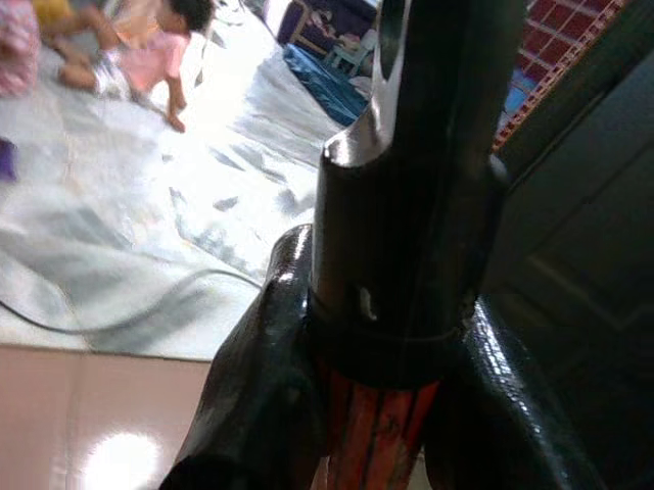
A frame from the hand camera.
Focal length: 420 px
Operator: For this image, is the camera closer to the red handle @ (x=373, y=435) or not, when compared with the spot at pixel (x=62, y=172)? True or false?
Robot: True
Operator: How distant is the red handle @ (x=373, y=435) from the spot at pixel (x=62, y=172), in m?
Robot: It comes to 1.387 m.
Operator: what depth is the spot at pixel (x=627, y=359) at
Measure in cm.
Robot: That's 92.0 cm.
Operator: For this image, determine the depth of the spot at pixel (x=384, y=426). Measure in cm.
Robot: Depth: 6.3 cm.
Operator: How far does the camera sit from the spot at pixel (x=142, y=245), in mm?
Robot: 1154 mm, roughly.
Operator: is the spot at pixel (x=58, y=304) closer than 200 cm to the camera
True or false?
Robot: True
